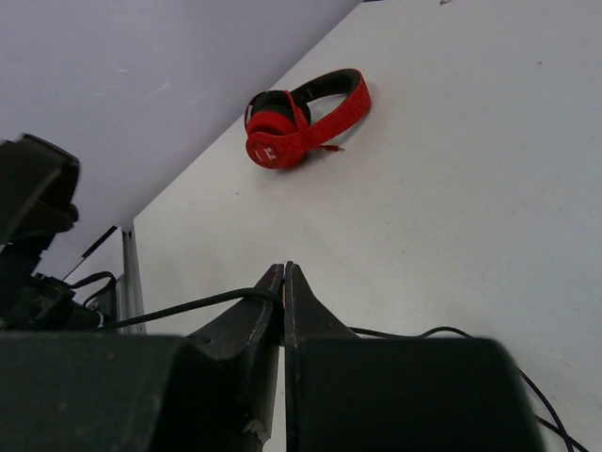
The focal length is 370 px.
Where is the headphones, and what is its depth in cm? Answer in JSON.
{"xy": [283, 134], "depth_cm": 47.0}
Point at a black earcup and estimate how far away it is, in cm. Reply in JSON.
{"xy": [275, 101], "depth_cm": 50.8}
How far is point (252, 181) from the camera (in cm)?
56.9
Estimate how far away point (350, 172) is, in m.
0.440
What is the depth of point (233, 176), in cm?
61.9
